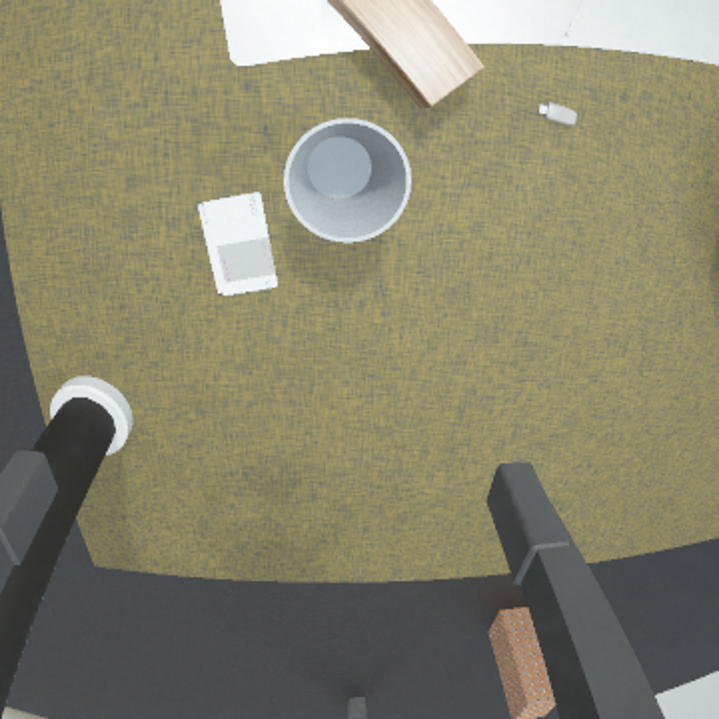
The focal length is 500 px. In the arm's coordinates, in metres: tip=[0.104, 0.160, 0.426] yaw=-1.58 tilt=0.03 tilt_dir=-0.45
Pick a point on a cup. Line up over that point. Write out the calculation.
Cup: at (346, 180)
Going straight down, the gripper lands at: (294, 206)
Gap right in the image ≈ 0.043 m
Gap up in the image ≈ 0.023 m
Image right, in the arm's axes = (cos(yaw), sin(yaw)) = (cos(-1.58), sin(-1.58)) = (-0.009, -1.000)
Image up, in the arm's axes = (-sin(yaw), cos(yaw)) = (1.000, -0.009)
Move = gap right × image right + gap up × image up = 0.043 × (-0.009, -1.000) + 0.023 × (1.000, -0.009) = (0.023, -0.043) m
New position = tip + move = (0.104, 0.160) + (0.023, -0.043) = (0.127, 0.117) m
Distance to move = √(0.023² + (-0.043)²) = 0.049 m
Already lined up (within 0.02 m)? 0.049 ≥ 0.02, so no
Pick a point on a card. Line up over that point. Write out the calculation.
Card: at (238, 244)
Going straight down, the gripper lands at: (294, 206)
Gap right in the image ≈ -0.048 m
Gap up in the image ≈ -0.032 m
Image right, in the arm's axes = (cos(yaw), sin(yaw)) = (cos(-1.58), sin(-1.58)) = (-0.009, -1.000)
Image up, in the arm's axes = (-sin(yaw), cos(yaw)) = (1.000, -0.009)
Move = gap right × image right + gap up × image up = -0.048 × (-0.009, -1.000) + (-0.032) × (1.000, -0.009) = (-0.032, 0.048) m
New position = tip + move = (0.104, 0.160) + (-0.032, 0.048) = (0.072, 0.208) m
Distance to move = √((-0.032)² + 0.048²) = 0.058 m
Already lined up (within 0.02 m)? 0.058 ≥ 0.02, so no
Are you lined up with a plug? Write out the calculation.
Plug: at (558, 114)
Going straight down, the gripper lands at: (294, 206)
Gap right in the image ≈ 0.224 m
Gap up in the image ≈ 0.096 m
Image right, in the arm's axes = (cos(yaw), sin(yaw)) = (cos(-1.58), sin(-1.58)) = (-0.009, -1.000)
Image up, in the arm's axes = (-sin(yaw), cos(yaw)) = (1.000, -0.009)
Move = gap right × image right + gap up × image up = 0.224 × (-0.009, -1.000) + 0.096 × (1.000, -0.009) = (0.094, -0.225) m
New position = tip + move = (0.104, 0.160) + (0.094, -0.225) = (0.198, -0.065) m
Distance to move = √(0.094² + (-0.225)²) = 0.244 m
Lined up (within 0.02 m)? 0.244 ≥ 0.02, so no
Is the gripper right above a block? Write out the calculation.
Block: at (412, 44)
Going straight down, the gripper lands at: (294, 206)
Gap right in the image ≈ 0.086 m
Gap up in the image ≈ 0.134 m
Image right, in the arm's axes = (cos(yaw), sin(yaw)) = (cos(-1.58), sin(-1.58)) = (-0.009, -1.000)
Image up, in the arm's axes = (-sin(yaw), cos(yaw)) = (1.000, -0.009)
Move = gap right × image right + gap up × image up = 0.086 × (-0.009, -1.000) + 0.134 × (1.000, -0.009) = (0.133, -0.087) m
New position = tip + move = (0.104, 0.160) + (0.133, -0.087) = (0.237, 0.073) m
Distance to move = √(0.133² + (-0.087)²) = 0.159 m
Lined up (within 0.02 m)? 0.159 ≥ 0.02, so no
